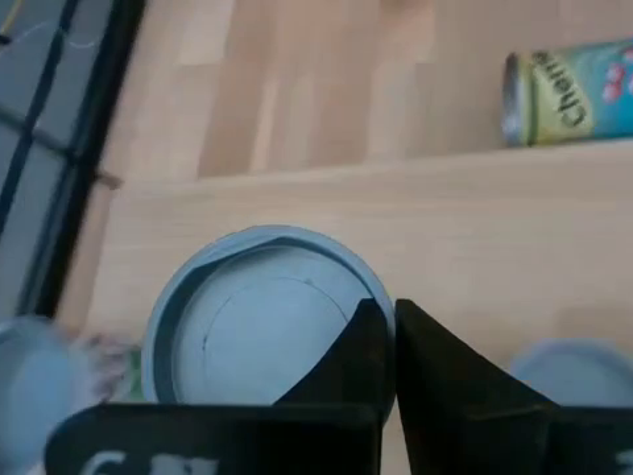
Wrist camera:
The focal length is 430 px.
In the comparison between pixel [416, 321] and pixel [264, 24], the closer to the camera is pixel [416, 321].
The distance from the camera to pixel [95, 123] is 390mm.
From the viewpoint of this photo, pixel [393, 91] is 329mm away.
